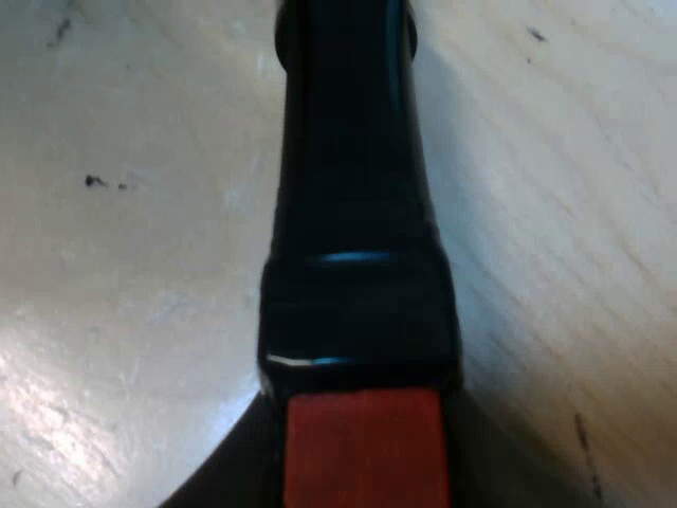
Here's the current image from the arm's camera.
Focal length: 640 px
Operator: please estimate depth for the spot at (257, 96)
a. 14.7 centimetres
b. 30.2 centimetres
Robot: a. 14.7 centimetres
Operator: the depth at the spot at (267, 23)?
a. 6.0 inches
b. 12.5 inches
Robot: a. 6.0 inches
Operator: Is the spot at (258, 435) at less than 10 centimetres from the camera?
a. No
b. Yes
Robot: b. Yes
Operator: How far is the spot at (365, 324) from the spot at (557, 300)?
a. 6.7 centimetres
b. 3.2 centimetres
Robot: a. 6.7 centimetres
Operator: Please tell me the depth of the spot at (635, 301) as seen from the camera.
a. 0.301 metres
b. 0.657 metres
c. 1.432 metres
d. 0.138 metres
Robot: d. 0.138 metres
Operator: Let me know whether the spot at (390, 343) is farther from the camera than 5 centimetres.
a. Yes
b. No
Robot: a. Yes
